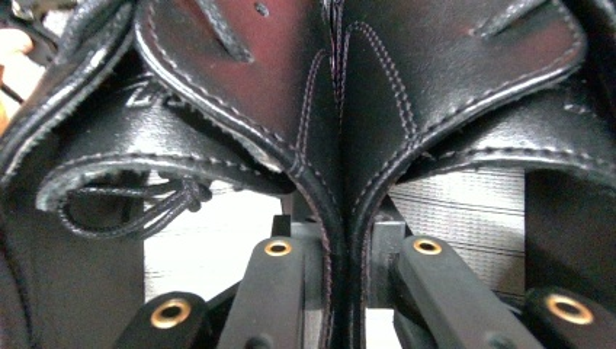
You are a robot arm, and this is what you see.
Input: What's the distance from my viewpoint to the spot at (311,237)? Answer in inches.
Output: About 3.1 in.
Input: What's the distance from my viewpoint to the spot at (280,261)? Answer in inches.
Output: About 2.7 in.
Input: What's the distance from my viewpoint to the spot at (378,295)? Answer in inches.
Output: About 3.1 in.
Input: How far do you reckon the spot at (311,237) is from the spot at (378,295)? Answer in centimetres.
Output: About 2.2 cm apart.
